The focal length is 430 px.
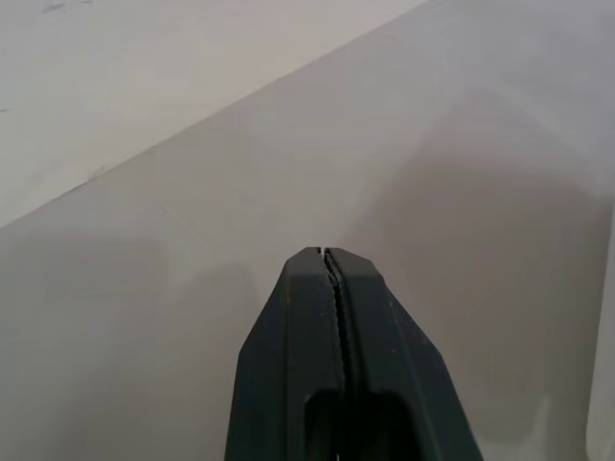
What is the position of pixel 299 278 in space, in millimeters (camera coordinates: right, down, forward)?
(-1, 8, 75)

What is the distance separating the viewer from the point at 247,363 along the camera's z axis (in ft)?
0.202

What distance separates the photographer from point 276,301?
73 millimetres

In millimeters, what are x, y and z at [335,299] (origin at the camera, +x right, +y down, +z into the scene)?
(5, 12, 73)

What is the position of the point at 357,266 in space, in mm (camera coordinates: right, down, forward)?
(9, 7, 80)

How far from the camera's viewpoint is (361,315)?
67mm

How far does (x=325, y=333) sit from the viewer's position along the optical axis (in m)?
0.064

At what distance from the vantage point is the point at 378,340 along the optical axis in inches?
2.48

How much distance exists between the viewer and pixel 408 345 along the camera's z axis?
64 millimetres

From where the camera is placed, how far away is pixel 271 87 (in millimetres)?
220

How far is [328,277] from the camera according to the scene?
0.078 metres

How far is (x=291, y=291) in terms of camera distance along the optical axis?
7.2 centimetres
